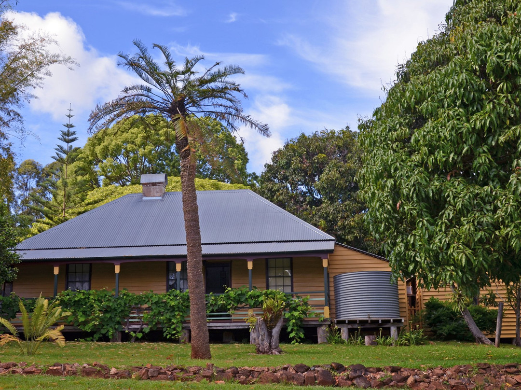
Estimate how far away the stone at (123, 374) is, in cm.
939.8
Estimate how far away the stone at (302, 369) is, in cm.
953.1
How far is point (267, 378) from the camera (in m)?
9.180
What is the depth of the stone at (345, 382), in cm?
891.4
